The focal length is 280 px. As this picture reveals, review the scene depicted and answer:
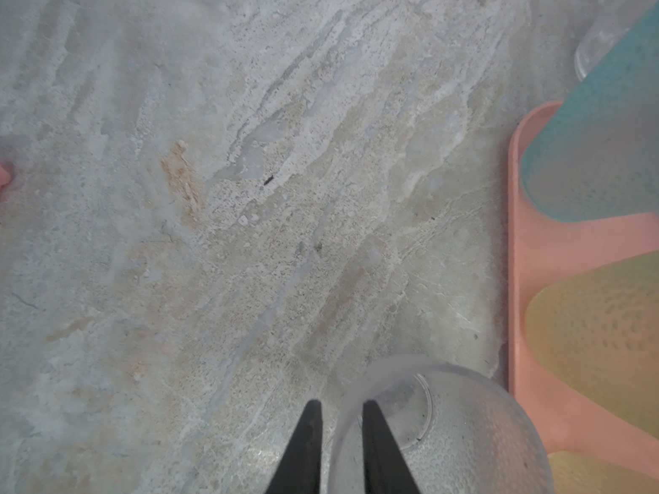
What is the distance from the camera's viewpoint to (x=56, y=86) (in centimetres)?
21.1

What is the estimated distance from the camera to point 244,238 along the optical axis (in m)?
0.187

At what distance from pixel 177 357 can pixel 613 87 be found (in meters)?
0.246

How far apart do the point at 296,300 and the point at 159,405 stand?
0.322 ft

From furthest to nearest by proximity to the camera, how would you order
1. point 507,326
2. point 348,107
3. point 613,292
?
1. point 348,107
2. point 507,326
3. point 613,292

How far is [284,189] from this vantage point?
7.54 inches

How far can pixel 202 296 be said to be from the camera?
0.182 m

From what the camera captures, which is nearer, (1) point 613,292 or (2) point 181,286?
(1) point 613,292

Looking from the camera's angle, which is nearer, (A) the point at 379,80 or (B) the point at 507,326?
(B) the point at 507,326

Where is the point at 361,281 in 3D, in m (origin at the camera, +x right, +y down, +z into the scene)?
(0.020, 0.021, 0.179)

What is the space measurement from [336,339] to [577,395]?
0.145 meters

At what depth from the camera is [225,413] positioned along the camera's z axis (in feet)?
0.560

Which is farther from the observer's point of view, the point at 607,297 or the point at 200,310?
the point at 200,310

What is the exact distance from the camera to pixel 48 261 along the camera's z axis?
0.191 metres

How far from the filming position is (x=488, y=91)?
0.196 metres

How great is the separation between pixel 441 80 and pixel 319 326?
0.179 meters

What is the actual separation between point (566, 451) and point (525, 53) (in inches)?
9.57

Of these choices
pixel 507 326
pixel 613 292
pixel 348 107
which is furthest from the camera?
pixel 348 107

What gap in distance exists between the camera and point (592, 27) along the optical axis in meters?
0.198

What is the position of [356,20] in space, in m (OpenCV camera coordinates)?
(0.021, -0.154, 0.210)

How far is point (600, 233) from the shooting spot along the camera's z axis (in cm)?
17.2

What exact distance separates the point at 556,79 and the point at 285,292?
23.5cm

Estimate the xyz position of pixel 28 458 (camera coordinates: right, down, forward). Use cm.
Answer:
(-17.3, 11.5, 17.2)
